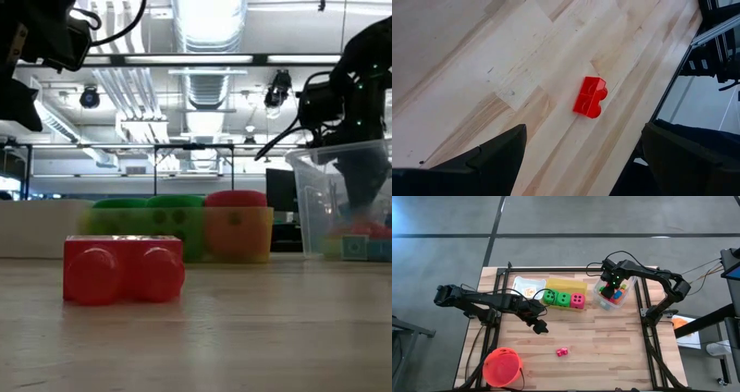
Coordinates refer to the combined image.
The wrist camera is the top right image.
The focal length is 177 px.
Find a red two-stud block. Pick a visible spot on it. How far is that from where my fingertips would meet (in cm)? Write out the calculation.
Where the fingertips would meet: at (583, 130), depth ≈ 11.0 cm
Red two-stud block: at (590, 97), depth ≈ 27.3 cm
Forward = object depth − fingertip depth = 27.3 − 11.0 = 16.3 cm
Right of the fingertips ≈ 2.5 cm
Down from the fingertips ≈ -2.2 cm
Total distance = √(forward² + right² + down²) = √(16.3² + 2.5² + (-2.2)²) = 16.6 cm
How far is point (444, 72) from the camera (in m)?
0.19
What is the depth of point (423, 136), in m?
0.18
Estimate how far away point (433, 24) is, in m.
0.18
